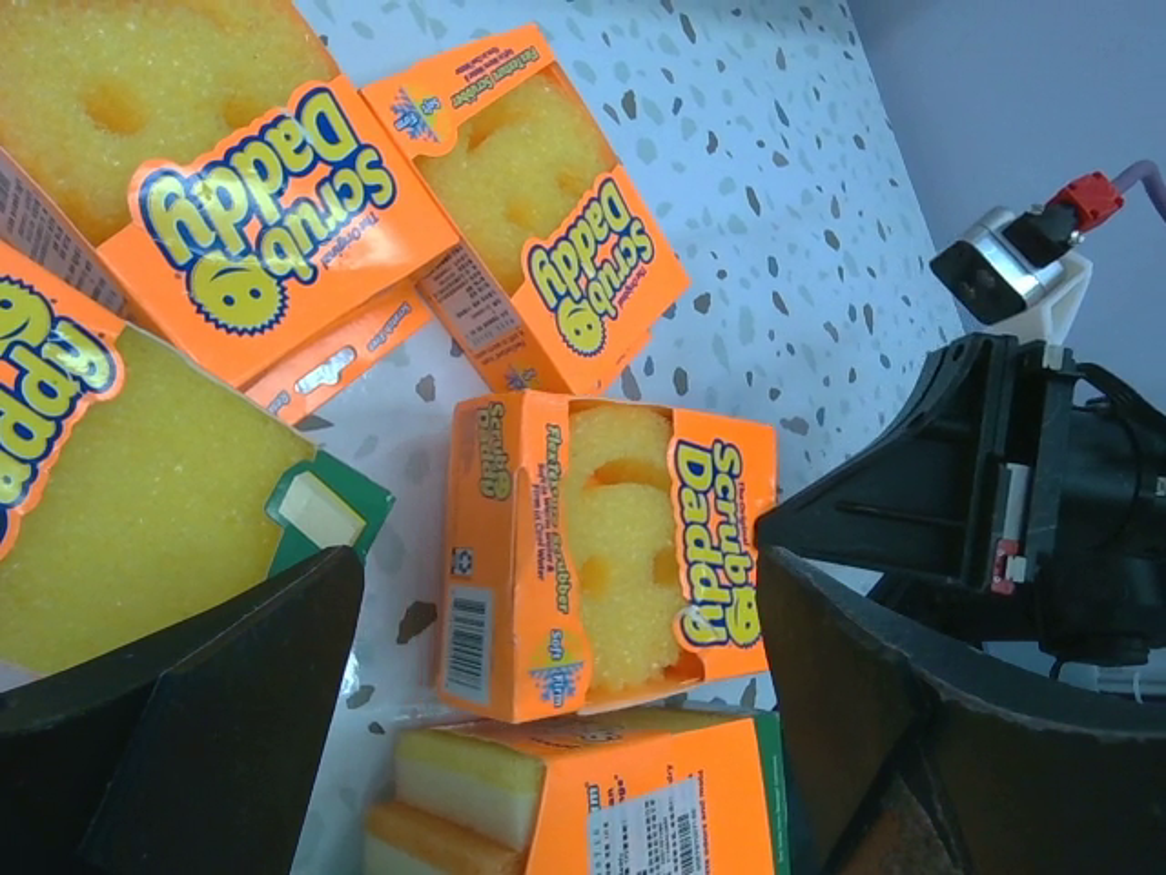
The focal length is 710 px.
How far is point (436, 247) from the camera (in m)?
0.244
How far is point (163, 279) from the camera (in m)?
0.184
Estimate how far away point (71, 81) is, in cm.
17.9
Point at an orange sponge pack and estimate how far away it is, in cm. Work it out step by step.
Position in the image: (602, 575)
Opposite edges: (597, 710), (618, 403)
Apparent size = sqrt((618 - 597)^2 + (710 - 403)^2) = 308 px
Actual size ≈ 10.2 cm
Distance = focal length * actual size / apparent size = 710 * 10.2 / 308 = 23.5 cm
